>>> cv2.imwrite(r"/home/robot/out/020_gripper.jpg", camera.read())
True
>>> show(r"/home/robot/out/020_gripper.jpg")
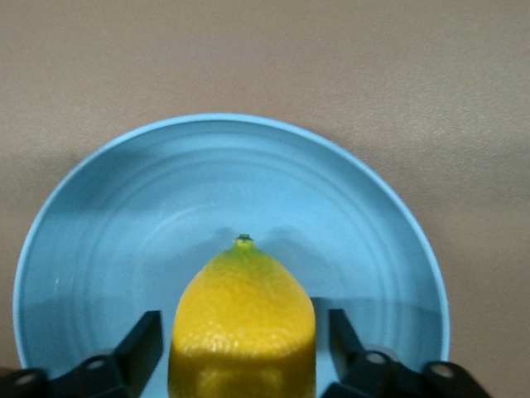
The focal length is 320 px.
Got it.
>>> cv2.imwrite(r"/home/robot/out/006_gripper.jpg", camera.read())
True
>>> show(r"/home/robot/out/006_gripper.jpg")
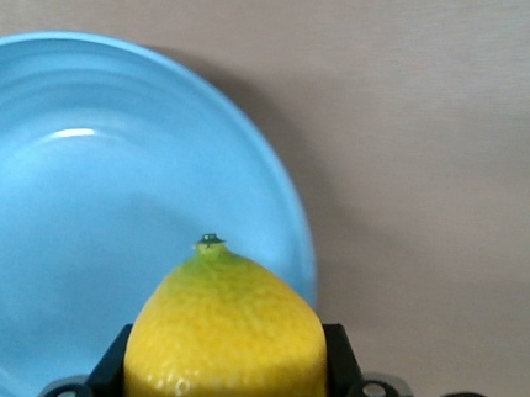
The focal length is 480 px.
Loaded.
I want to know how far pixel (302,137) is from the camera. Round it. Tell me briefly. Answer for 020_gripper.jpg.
Maybe 0.13 m.
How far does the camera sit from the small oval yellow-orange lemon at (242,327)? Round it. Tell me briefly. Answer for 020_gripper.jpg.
Maybe 0.11 m.
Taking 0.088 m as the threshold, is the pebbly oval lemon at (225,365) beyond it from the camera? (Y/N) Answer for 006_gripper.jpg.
Y
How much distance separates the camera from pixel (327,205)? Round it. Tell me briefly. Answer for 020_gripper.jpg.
Roughly 0.15 m from the viewpoint.
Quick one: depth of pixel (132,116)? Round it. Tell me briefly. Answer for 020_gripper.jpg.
It's 0.16 m away.
